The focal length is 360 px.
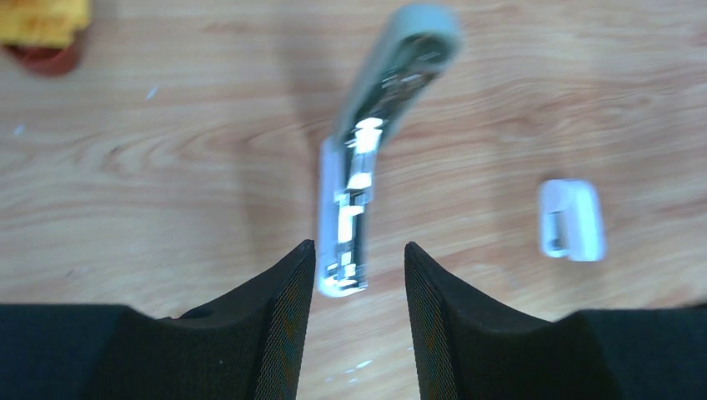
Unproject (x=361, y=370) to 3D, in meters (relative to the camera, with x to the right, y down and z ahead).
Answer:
(0.001, 0.118, 0.254)

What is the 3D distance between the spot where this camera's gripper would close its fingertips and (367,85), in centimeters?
7.2

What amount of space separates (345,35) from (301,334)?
197mm

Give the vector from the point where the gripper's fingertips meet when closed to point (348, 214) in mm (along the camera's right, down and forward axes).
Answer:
(-6, -12, 67)

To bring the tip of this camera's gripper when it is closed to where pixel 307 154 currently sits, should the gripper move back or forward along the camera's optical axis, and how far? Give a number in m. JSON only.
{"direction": "forward", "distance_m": 0.084}

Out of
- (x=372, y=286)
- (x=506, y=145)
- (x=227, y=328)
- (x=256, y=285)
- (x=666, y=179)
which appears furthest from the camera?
(x=666, y=179)

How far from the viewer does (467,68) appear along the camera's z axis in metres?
0.271

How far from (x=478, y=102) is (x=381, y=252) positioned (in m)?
0.138

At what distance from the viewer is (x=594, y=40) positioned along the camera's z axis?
314 millimetres

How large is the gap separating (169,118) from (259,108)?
5.1cm

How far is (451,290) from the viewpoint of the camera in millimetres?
93

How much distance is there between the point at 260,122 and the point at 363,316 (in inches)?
5.80

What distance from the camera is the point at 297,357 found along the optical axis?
10.8 centimetres

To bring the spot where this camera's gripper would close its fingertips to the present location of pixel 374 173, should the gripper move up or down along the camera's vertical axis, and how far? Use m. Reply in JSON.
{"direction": "up", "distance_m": 0.039}

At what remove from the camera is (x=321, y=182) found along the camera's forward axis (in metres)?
0.235

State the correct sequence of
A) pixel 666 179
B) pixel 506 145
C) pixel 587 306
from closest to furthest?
pixel 506 145
pixel 587 306
pixel 666 179

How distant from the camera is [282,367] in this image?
0.286 feet

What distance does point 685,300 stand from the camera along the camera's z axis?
0.378m

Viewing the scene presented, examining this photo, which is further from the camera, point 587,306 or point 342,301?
point 587,306

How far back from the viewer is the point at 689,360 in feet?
0.103

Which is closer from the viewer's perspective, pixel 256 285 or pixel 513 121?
pixel 256 285

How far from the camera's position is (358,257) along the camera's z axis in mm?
224

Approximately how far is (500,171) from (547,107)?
0.238 feet

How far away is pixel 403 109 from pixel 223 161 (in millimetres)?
112

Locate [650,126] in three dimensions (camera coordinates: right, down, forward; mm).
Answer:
(282, -75, 345)

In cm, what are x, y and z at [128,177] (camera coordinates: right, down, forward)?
(-12.9, -1.5, 20.0)

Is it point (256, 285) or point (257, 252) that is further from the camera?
point (257, 252)
